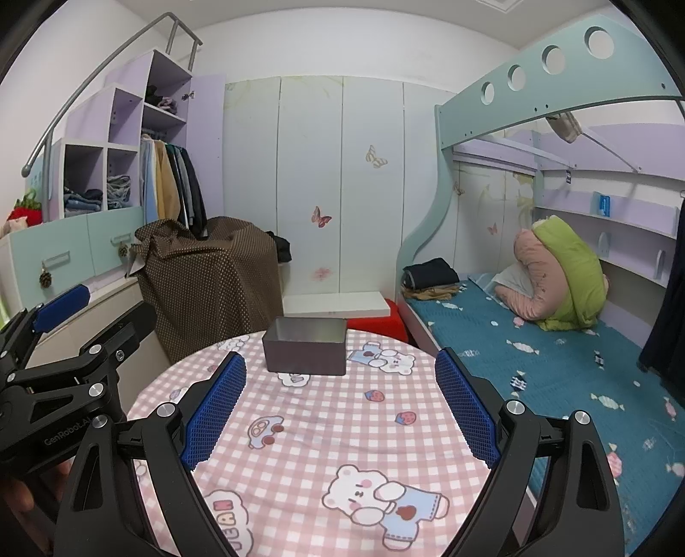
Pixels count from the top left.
Question: Tell me how far into the scene the surface at (328, 426) sits, measured from the camera.
1: 13 inches 2: 8 inches 3: 21 inches
Answer: 1

Question: Where along the depth axis is the table seen at (325, 432), counting from the camera?
1: 13 inches 2: 8 inches
Answer: 1

Question: So which is further, the surface at (462, 225) or the surface at (132, 160)?
1: the surface at (132, 160) 2: the surface at (462, 225)
Answer: 2

